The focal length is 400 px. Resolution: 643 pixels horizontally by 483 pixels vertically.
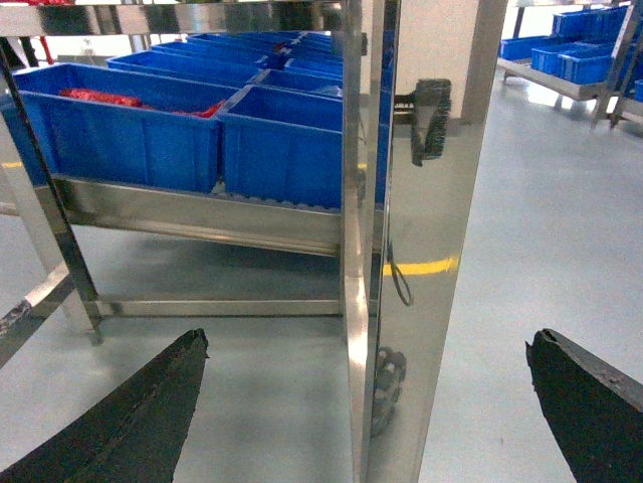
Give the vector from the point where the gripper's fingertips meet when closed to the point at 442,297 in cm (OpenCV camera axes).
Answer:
(5.1, 0.2, 10.8)

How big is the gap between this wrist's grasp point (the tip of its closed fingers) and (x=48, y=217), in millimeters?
832

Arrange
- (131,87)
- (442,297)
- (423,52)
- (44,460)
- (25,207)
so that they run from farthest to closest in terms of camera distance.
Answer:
(131,87) → (25,207) → (442,297) → (423,52) → (44,460)

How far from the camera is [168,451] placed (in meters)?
0.09

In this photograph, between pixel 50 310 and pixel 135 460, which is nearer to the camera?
pixel 135 460

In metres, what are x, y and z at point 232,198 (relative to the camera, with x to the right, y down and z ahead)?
(-0.204, -0.109, 0.854)

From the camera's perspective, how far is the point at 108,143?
0.82 meters

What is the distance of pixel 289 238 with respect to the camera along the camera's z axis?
890mm

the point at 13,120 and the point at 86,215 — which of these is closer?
the point at 13,120

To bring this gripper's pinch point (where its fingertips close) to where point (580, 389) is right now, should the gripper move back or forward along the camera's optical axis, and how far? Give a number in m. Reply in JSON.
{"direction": "back", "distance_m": 0.021}

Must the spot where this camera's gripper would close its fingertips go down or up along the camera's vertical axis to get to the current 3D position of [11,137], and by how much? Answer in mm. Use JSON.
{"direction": "up", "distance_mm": 209}

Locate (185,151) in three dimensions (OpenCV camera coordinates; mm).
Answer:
(-295, -204, 828)

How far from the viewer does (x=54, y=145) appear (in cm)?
82.4

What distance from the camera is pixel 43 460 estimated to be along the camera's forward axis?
0.206 ft

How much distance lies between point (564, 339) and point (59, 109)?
95.2 centimetres

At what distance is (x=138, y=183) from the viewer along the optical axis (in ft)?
2.85

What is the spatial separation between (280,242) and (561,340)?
32.38 inches

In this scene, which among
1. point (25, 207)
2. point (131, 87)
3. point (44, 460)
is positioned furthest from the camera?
point (131, 87)

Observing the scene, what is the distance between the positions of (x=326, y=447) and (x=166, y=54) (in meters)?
1.39

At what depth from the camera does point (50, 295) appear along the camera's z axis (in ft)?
2.43

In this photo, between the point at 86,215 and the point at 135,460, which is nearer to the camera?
the point at 135,460

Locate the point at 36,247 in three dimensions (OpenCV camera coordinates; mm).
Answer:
(-604, -7, 825)

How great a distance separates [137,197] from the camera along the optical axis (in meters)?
0.83

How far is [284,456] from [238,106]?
725 millimetres

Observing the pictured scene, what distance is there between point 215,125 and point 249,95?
10.25 inches

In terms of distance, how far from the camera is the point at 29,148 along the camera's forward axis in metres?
0.69

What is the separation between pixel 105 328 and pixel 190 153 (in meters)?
0.47
